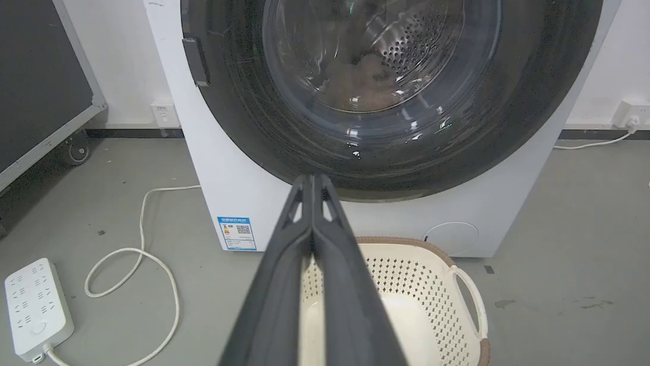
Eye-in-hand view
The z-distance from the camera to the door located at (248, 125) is 17.0 inches.
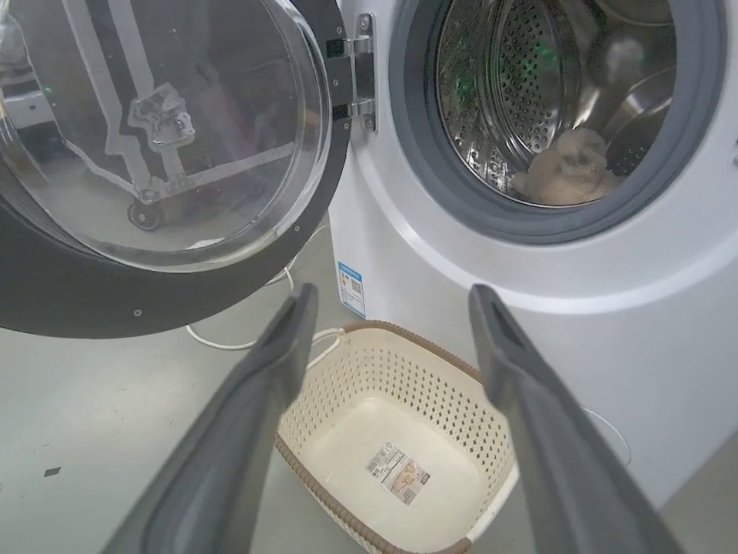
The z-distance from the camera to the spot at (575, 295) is 16.3 inches.
